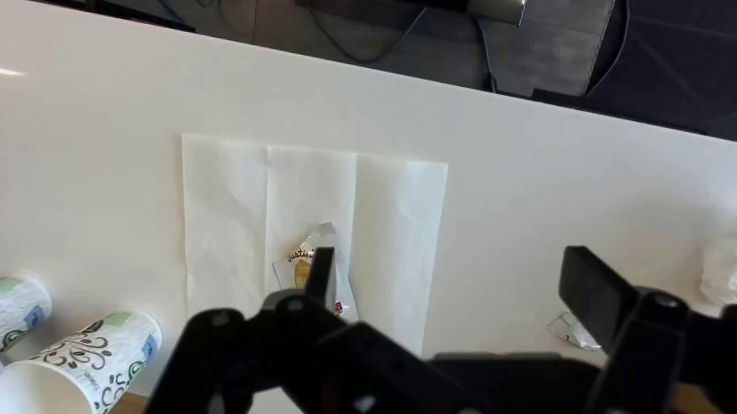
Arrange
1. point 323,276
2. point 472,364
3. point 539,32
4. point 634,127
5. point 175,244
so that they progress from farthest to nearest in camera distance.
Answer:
point 539,32, point 175,244, point 634,127, point 323,276, point 472,364

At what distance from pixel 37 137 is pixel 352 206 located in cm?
30.4

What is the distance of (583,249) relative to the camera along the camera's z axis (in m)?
0.151

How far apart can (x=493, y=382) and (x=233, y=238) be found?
35.2 centimetres

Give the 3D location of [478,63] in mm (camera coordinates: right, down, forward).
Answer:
(306, -416, 1198)

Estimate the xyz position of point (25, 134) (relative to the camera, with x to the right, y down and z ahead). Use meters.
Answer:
(-0.325, -0.071, 0.398)

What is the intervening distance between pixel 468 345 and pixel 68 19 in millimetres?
464

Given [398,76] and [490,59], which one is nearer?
[398,76]

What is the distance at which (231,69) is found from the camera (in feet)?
1.184

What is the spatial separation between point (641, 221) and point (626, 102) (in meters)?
1.013

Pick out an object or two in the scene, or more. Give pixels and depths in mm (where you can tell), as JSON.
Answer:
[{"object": "sachet", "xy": [295, 266], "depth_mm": 398}, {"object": "clear wrapper", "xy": [573, 330]}]

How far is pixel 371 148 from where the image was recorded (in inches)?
14.37

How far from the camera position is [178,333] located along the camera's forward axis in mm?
444

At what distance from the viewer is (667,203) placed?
1.153 ft

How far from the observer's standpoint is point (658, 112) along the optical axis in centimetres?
118.5

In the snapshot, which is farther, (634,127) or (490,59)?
(490,59)

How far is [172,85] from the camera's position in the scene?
0.370 m

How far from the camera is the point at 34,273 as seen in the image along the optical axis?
0.442 metres
